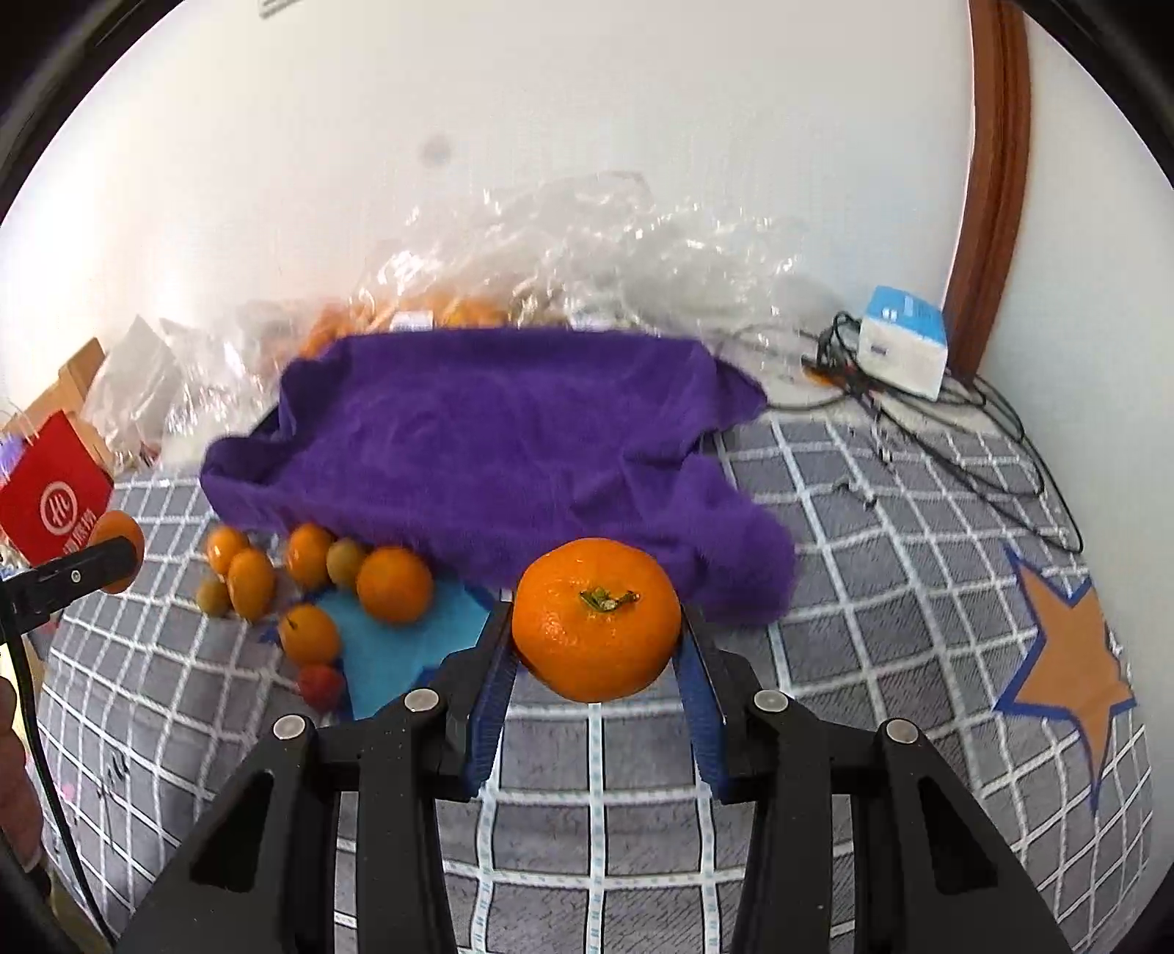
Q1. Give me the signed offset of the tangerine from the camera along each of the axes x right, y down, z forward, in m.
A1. [0.000, 0.026, 0.095]

